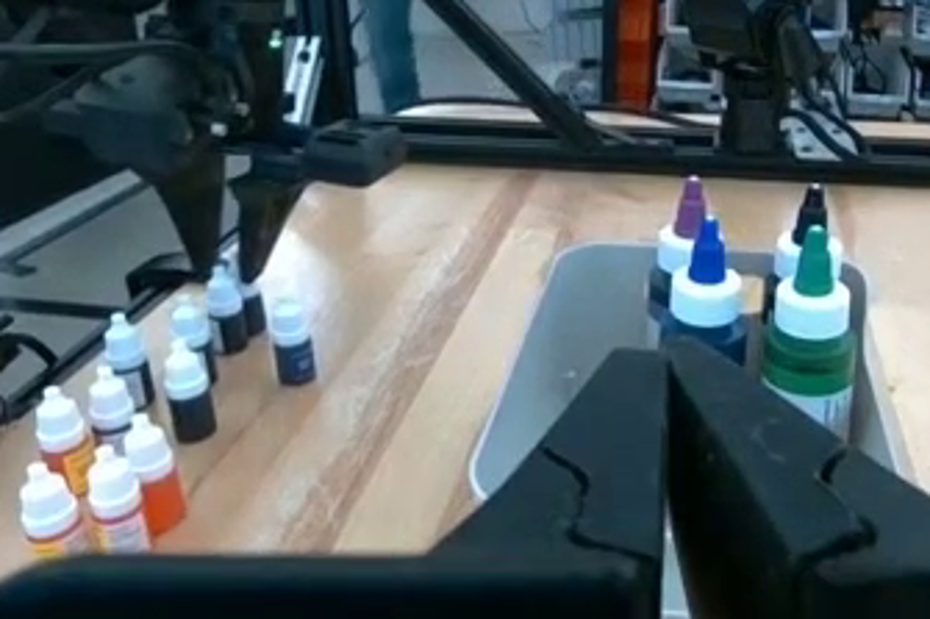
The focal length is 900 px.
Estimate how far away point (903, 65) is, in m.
2.227
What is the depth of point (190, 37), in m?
0.418
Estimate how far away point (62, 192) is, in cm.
279.5
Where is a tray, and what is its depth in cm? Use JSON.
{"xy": [589, 320], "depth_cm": 42.7}
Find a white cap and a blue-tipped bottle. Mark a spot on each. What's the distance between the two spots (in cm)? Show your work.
White cap: at (48, 501), depth ≈ 32.5 cm
Blue-tipped bottle: at (695, 306), depth ≈ 34.5 cm
Offset across the image ≈ 24.7 cm
Depth offset = 34.5 - 32.5 = 2.0 cm
Total distance = √(offset across the image² + depth offset²) = √(24.7² + 2.0²) = 24.8 cm
